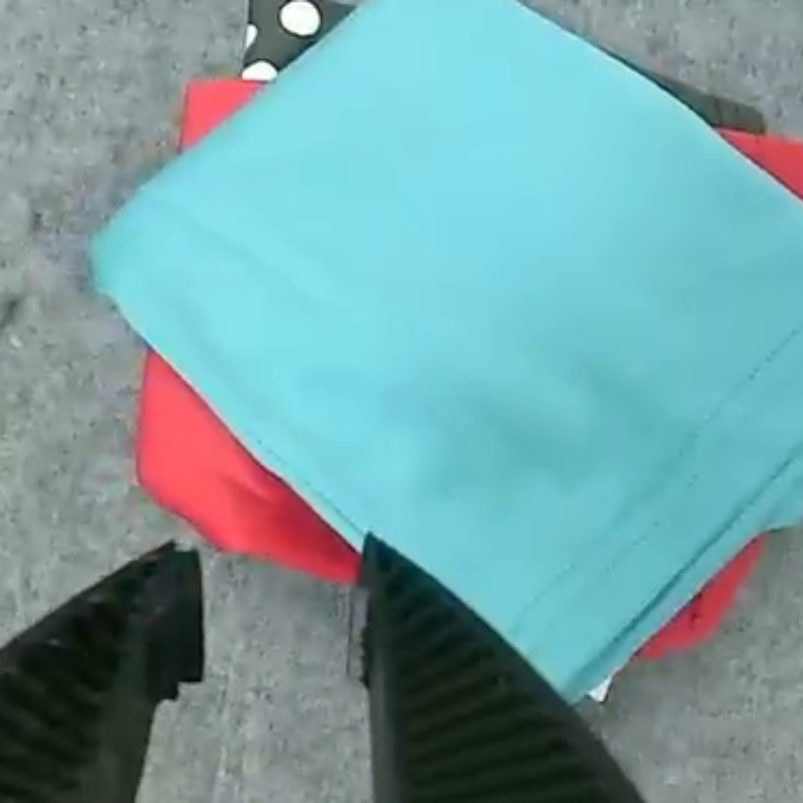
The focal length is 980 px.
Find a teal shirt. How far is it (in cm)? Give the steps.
Location: (518, 306)
Edges: (242, 111), (775, 525)
Span in pixels = √((775 − 242)² + (525 − 111)²) = 675 px
Actual span ≈ 16.7 cm
Distance = focal length × actual span ÷ span in pixels = 980 × 16.7 ÷ 675 = 24.2 cm
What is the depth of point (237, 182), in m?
0.246
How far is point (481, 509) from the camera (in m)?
0.226
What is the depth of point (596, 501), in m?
0.229
